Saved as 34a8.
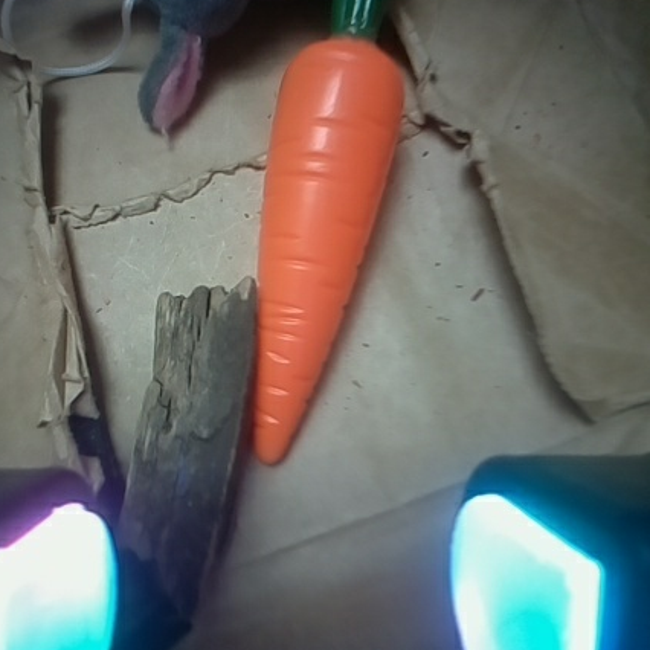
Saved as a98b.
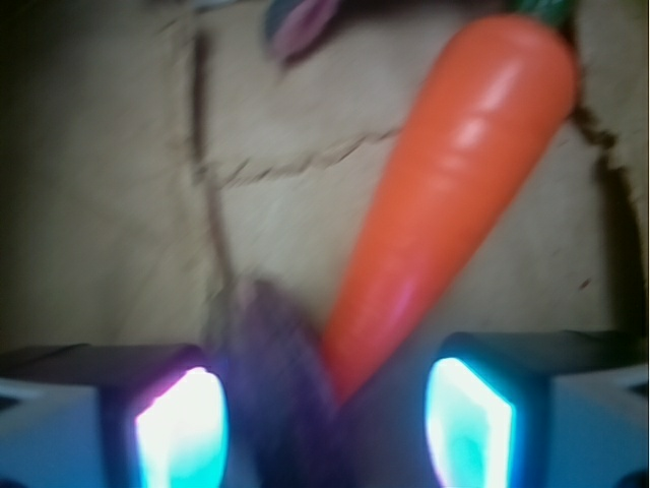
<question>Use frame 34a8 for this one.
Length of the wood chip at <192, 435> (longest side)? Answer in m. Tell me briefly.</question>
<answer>0.066 m end to end.</answer>
